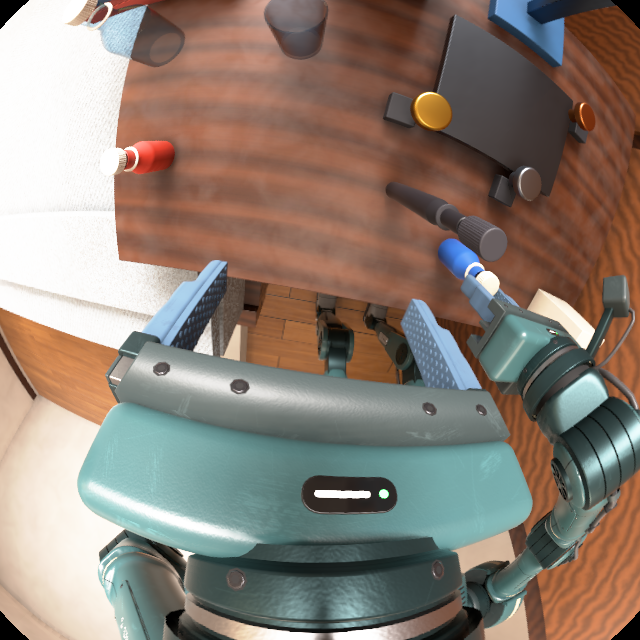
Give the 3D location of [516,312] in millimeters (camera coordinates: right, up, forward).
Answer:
(152, 6, 162)

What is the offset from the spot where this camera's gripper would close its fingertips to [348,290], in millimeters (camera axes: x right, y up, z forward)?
(40, 26, 215)

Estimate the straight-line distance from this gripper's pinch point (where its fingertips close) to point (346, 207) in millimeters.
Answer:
195

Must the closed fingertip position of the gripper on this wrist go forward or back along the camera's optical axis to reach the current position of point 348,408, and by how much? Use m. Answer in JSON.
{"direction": "back", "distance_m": 0.092}

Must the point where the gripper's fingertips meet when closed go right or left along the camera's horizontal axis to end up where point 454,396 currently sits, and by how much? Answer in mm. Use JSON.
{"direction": "right", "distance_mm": 41}

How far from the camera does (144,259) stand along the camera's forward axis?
1.082 feet

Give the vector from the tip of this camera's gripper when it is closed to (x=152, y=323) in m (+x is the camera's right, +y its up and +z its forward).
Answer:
(-0.063, -0.017, -0.068)

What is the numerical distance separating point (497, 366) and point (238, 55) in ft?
1.340

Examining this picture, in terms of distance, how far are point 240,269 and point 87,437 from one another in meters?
3.478

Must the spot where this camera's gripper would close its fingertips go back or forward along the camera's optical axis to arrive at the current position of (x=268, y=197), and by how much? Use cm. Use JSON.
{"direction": "forward", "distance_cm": 13.9}

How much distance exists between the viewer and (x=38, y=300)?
486mm

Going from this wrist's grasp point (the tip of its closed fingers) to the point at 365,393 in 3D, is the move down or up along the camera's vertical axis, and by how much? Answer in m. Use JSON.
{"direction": "down", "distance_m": 0.035}

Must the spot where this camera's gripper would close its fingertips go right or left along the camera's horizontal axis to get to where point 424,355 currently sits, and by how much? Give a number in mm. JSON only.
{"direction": "right", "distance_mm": 54}

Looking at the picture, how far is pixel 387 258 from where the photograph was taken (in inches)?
13.34

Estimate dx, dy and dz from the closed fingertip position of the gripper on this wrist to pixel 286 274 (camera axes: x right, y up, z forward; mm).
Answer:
(-46, 47, 200)

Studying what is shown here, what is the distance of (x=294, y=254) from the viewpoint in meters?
0.336

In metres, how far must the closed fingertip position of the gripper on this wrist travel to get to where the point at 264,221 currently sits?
0.204

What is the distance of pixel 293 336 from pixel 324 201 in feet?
3.663

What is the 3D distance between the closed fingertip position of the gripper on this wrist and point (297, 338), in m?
1.245

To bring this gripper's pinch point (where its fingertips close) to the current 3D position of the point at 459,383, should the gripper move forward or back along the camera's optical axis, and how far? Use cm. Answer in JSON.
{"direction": "back", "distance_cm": 5.6}
